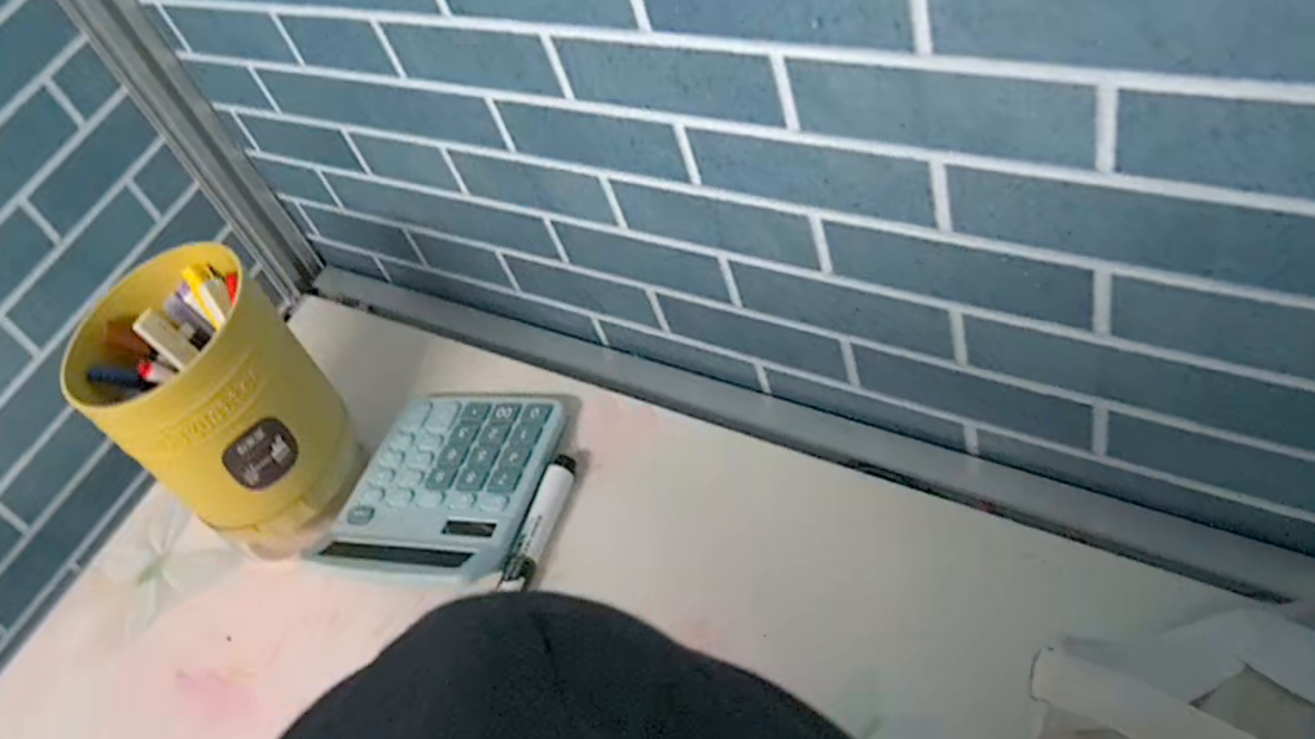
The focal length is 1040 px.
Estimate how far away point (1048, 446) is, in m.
0.510
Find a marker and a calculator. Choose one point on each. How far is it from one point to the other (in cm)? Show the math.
Marker: at (558, 473), depth ≈ 60.7 cm
Calculator: at (445, 493), depth ≈ 61.8 cm
Offset across the image ≈ 6.8 cm
Depth offset = 61.8 − 60.7 = 1.1 cm
Distance = √(offset across the image² + depth offset²) = √(6.8² + 1.1²) = 6.9 cm
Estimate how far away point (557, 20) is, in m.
0.476
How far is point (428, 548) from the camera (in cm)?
59.7
